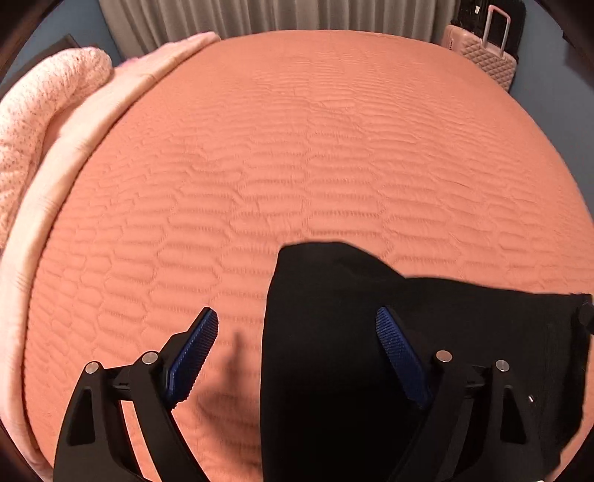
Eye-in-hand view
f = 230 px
**Question:** Which object, the black pants at (x=334, y=333) or the coral bed at (x=316, y=148), has more distance to the camera?
(A) the black pants
(B) the coral bed
**Answer:** B

**Question:** Distance of pixel (x=154, y=262) from camera < 13 inches?
(A) Yes
(B) No
**Answer:** A

**Question:** What distance separates pixel (x=373, y=114) from the coral bed at (x=316, y=148)?
(A) 2.8 inches
(B) 1.9 inches
(C) 1.2 inches
(D) 4.3 inches
**Answer:** D

**Question:** Where along the depth axis is pixel (x=305, y=344), counting from the camera?
(A) 7.4 inches
(B) 4.7 inches
**Answer:** B

**Question:** Less than 10 inches from the camera: is that where pixel (x=117, y=307) is?
(A) Yes
(B) No
**Answer:** A

